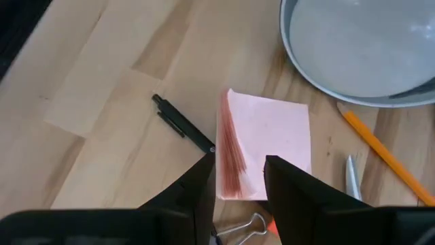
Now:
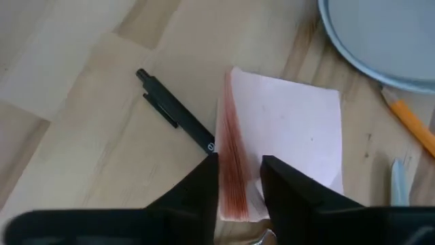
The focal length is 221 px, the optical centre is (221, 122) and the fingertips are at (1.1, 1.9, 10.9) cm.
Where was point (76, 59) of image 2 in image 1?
[103, 89]
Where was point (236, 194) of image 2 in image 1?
[232, 179]
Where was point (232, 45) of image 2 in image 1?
[223, 72]
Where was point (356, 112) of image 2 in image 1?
[320, 121]
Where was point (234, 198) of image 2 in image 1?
[231, 182]
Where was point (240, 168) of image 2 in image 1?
[235, 160]
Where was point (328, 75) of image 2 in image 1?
[297, 93]
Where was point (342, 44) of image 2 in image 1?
[305, 72]
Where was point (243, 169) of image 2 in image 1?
[237, 161]
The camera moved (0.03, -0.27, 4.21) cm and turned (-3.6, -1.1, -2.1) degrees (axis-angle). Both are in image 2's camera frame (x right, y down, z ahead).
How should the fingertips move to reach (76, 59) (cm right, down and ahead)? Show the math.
In image 1: (103, 89)
Lens distortion: small
Without the rotation = (103, 89) rotated by (3.6, 1.1, 2.1) degrees = (109, 71)
Shift in x = 109 - 76 = 33 px
Pixels from centre = 109 - 221 = -112 px
Depth = (focal length · move right - pixels from centre · move ahead) / shift = (221 · 0.03 - (-112) · 4.21) / 33 = (6.63 - (-471.52)) / 33 = 478.15 / 33 = 14.5 cm
Right of the camera = (x - centre x) · depth / focal length = (76 - 221) · 14.5 / 221 = -9.5 cm
Down from the camera = (y - centre y) · depth / focal length = (59 - 122) · 14.5 / 221 = -4.1 cm
From the fingertips = (right, down, depth) - fingertips = (-9.5, -4.1, 14.5) - (1.1, 1.9, 10.9) = (-10.6, -6.0, 3.6) cm
Is that point where the fingertips would close? no
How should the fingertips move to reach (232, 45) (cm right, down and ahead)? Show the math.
In image 1: (223, 72)
Lens distortion: small, but the shift is too small to rely on once the turn is undone
Estimated depth ≈ 14.3 cm
Right of the camera = (x - centre x) · depth / focal length = (232 - 221) · 14.3 / 221 = 0.7 cm
Down from the camera = (y - centre y) · depth / focal length = (45 - 122) · 14.3 / 221 = -5.0 cm
From the fingertips = (right, down, depth) - fingertips = (0.7, -5.0, 14.3) - (1.1, 1.9, 10.9) = (-0.4, -6.9, 3.4) cm
Is that point where the fingertips would close? no
